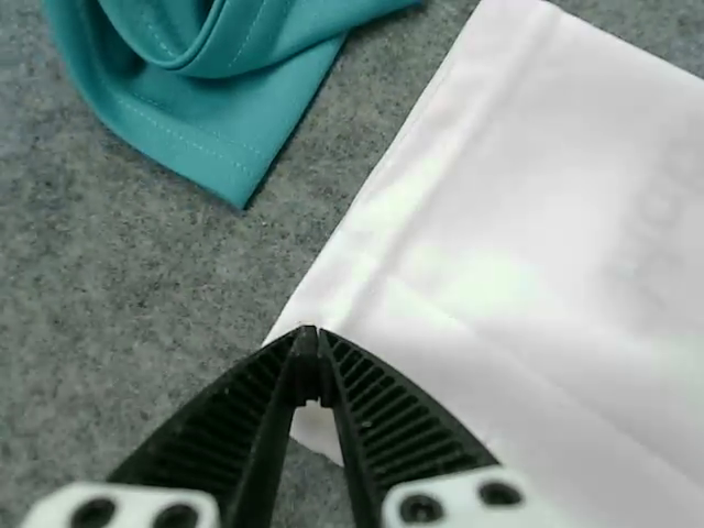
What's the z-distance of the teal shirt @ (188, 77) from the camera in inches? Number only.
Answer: 6.5
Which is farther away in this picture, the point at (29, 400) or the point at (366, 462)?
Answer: point at (29, 400)
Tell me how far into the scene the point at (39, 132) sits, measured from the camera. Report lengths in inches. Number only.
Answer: 6.6
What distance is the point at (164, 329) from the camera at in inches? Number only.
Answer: 5.9
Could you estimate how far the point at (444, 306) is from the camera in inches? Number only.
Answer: 5.6
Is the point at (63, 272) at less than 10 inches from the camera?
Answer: Yep.
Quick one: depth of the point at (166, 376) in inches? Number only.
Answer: 5.8
